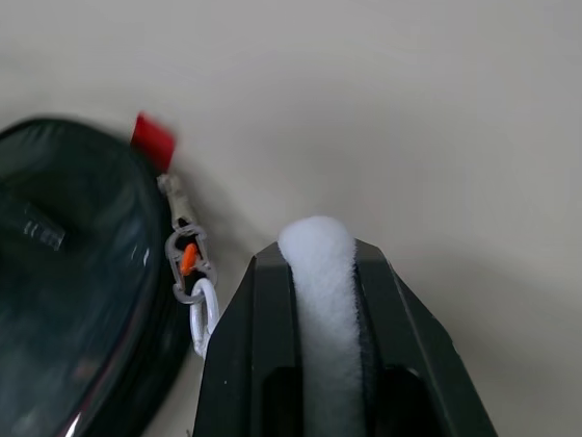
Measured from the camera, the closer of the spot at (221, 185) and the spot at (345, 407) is the spot at (345, 407).
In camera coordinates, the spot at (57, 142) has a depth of 7.4 inches.
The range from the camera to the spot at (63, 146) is 7.3 inches.
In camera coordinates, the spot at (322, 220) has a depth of 3.4 inches.
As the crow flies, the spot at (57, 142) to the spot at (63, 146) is 0.2 inches.
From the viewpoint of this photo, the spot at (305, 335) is 2.7 inches away.
